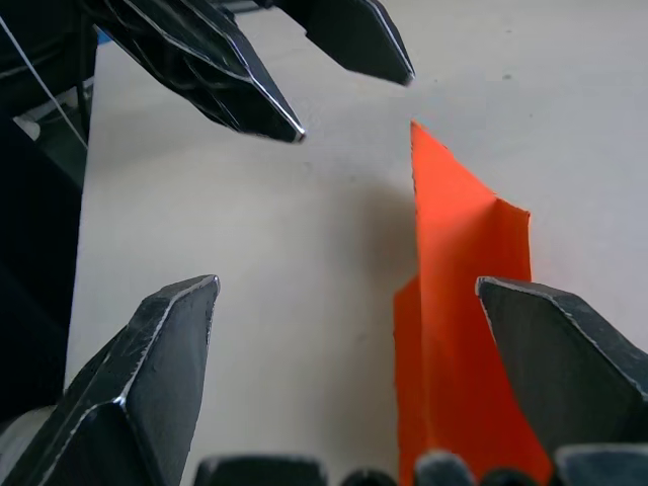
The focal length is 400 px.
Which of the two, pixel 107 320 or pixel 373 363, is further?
pixel 107 320

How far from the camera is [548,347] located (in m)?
0.074

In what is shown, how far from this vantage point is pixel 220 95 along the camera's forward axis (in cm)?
11.2

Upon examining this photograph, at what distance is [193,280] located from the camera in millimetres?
101

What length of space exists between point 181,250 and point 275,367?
0.082 m

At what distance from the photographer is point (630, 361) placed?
0.198ft

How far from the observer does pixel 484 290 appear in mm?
102

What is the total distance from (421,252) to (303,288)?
0.060 meters

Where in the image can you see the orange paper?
(456, 305)

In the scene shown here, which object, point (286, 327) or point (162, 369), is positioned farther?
point (286, 327)

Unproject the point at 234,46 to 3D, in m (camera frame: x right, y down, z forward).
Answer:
(-0.024, -0.052, 0.106)

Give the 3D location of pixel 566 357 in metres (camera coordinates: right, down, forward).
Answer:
(0.043, 0.021, 0.069)

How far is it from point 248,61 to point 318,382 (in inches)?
4.29

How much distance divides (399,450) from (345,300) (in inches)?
2.36

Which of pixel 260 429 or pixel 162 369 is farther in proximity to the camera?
pixel 260 429

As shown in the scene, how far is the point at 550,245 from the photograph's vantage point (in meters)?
0.159

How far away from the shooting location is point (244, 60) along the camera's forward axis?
106 millimetres

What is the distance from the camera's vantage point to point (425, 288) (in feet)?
0.422
